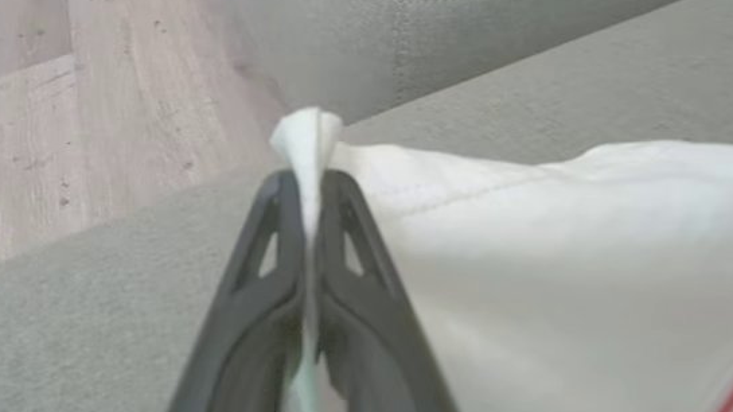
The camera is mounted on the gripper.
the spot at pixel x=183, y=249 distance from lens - 266 millimeters
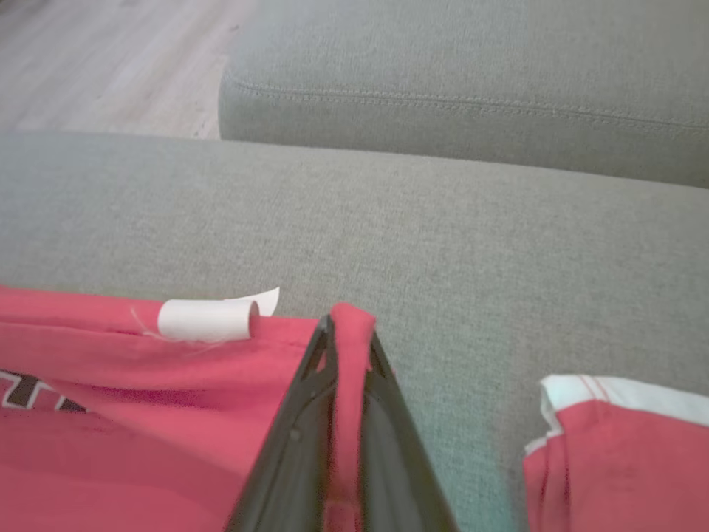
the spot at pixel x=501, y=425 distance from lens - 148 millimeters
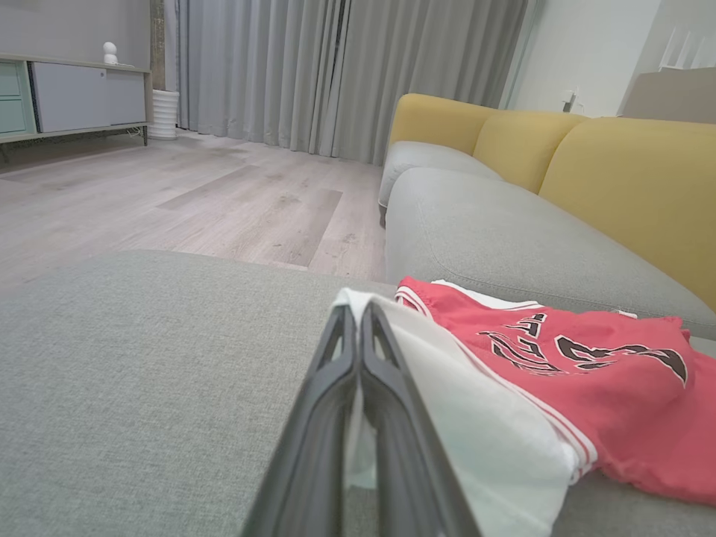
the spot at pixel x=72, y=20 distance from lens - 2150 millimeters
